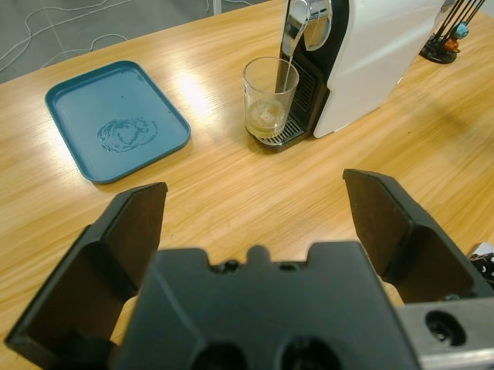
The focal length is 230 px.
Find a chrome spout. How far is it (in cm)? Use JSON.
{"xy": [297, 31], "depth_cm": 24.6}
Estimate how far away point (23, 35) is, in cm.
163.4
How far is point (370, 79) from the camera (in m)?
0.323
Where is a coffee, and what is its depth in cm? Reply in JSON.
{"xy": [266, 124], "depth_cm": 33.4}
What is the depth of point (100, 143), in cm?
35.9
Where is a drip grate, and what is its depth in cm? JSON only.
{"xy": [287, 135], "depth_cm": 36.4}
